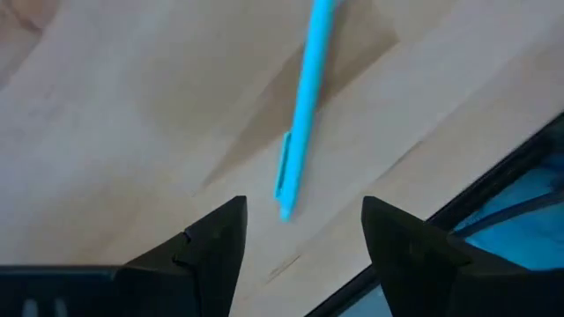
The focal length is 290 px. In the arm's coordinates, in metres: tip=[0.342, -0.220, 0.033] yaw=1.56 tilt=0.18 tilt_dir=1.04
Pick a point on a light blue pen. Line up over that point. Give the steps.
Light blue pen: at (301, 115)
Spot straight below the gripper: (289, 160)
Offset right in the picture ≈ 0.006 m
Offset up in the picture ≈ 0.024 m
Picture right, in the arm's axes = (cos(yaw), sin(yaw)) = (cos(1.56), sin(1.56)) = (0.011, 1.000)
Picture up, in the arm's axes = (-sin(yaw), cos(yaw)) = (-1.000, 0.011)
Move = offset right · picture right + offset up · picture up = 0.006 · (0.011, 1.000) + 0.024 · (-1.000, 0.011) = (-0.024, 0.006) m
Goal = tip + move = (0.342, -0.220) + (-0.024, 0.006) = (0.318, -0.214) m
Distance to move = √((-0.024)² + 0.006²) = 0.025 m
Lined up to begin with (within 0.02 m)? 0.025 ≥ 0.02, so no
